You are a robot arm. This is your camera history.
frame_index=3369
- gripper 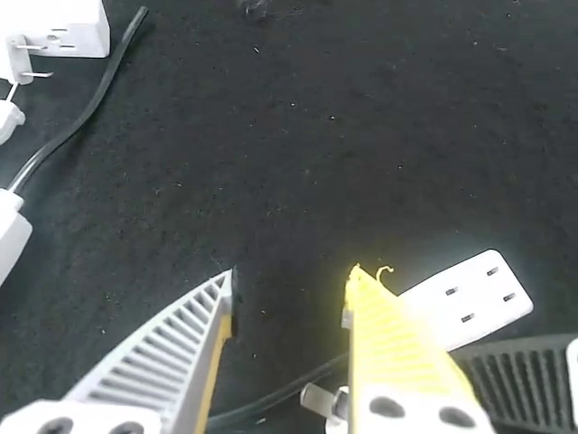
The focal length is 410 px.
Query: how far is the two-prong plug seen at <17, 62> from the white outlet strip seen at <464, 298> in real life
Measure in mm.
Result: 232 millimeters
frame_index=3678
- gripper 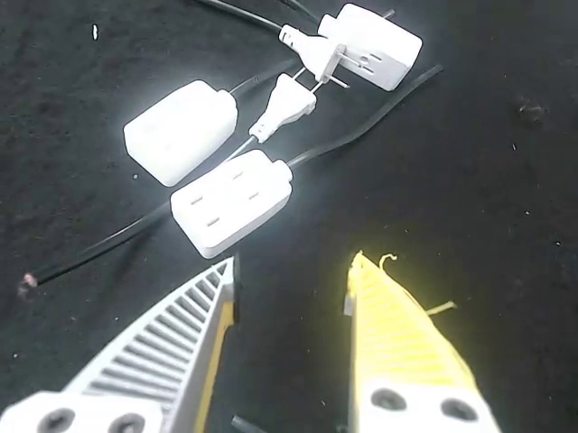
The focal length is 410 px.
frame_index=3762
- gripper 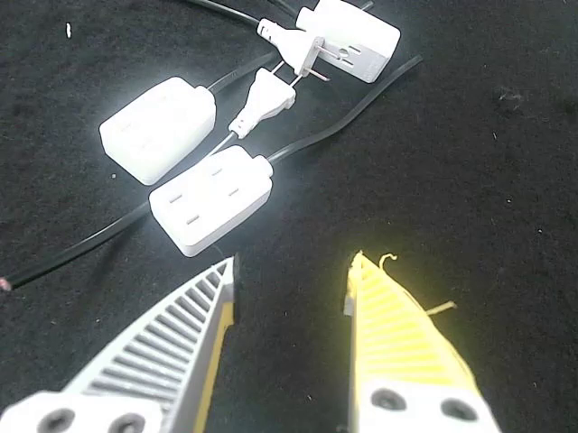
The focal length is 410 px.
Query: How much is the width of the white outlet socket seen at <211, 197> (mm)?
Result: 32 millimeters
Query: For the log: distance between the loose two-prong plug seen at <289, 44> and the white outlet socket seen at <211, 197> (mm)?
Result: 105 millimeters
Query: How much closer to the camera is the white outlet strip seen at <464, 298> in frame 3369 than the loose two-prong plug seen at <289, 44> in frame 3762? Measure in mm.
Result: 57 millimeters
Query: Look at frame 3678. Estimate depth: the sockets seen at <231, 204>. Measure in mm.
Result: 176 millimeters
